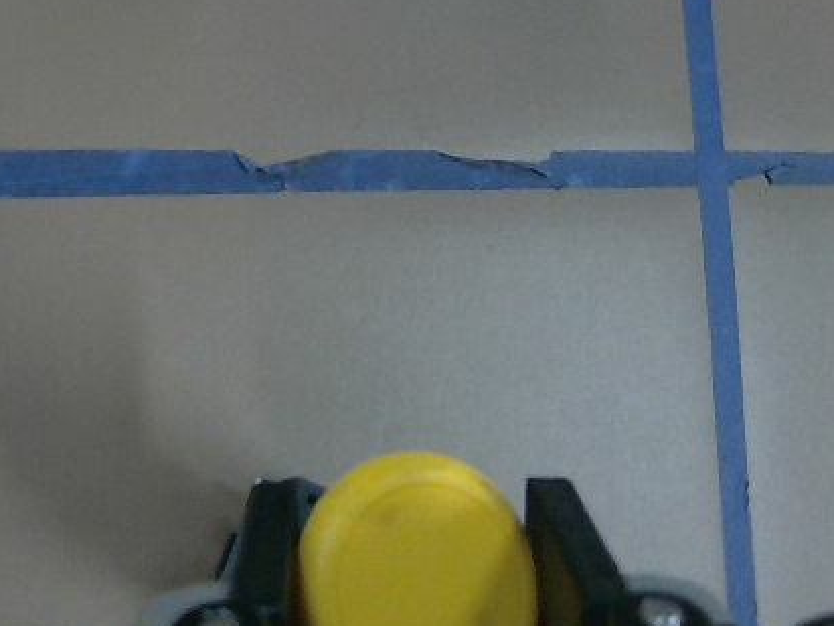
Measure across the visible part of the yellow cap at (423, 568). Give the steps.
True size ≈ 3.5 cm
Edges: (300, 568), (533, 568)
Size in the image = 533 - 300 = 233 px
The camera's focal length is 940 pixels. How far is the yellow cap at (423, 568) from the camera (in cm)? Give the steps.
Depth = focal length · true size / size in the image = 940 · 3.5 / 233 = 14.1 cm
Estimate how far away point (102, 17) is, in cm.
20.4
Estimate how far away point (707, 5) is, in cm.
26.2
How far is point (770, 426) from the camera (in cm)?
25.9
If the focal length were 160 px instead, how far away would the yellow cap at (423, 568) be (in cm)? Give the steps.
Depth = focal length · true size / size in the image = 160 · 3.5 / 233 = 2.4 cm
